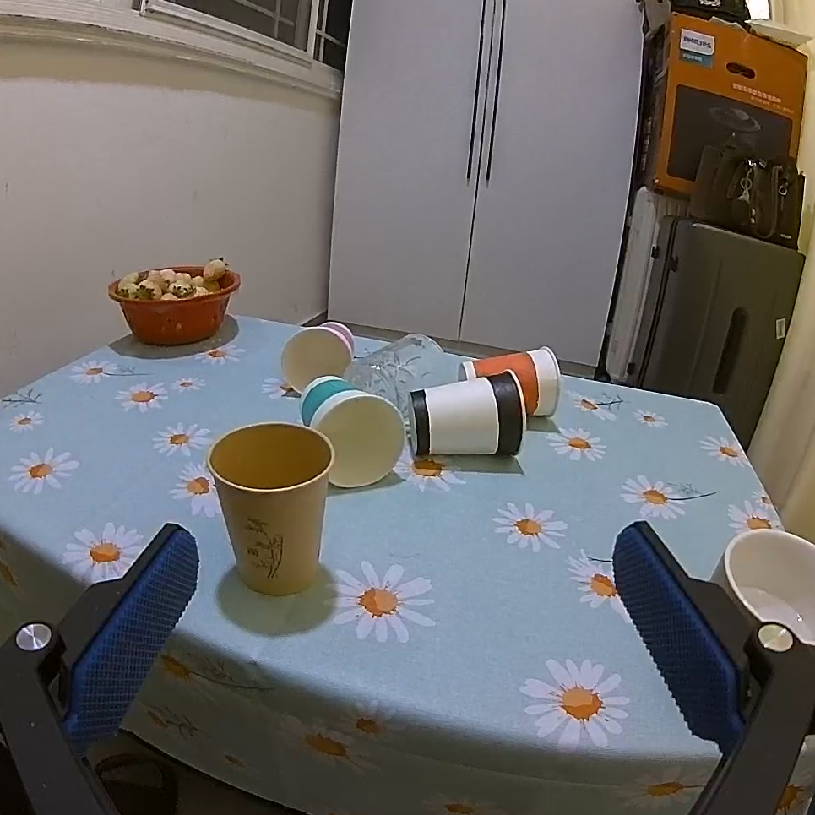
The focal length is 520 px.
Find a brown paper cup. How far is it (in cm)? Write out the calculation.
Location: (269, 472)
Opposite edges: (219, 500), (324, 515)
Size in the image = sqrt((324 - 219)^2 + (515 - 500)^2) = 106 px
Actual size: about 5.7 cm
Depth = focal length * actual size / size in the image = 520 * 5.7 / 106 = 28.0 cm
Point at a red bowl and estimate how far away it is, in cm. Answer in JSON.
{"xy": [156, 319], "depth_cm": 58.9}
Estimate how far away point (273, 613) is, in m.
0.275
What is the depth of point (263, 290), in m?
1.532
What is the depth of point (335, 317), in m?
1.943
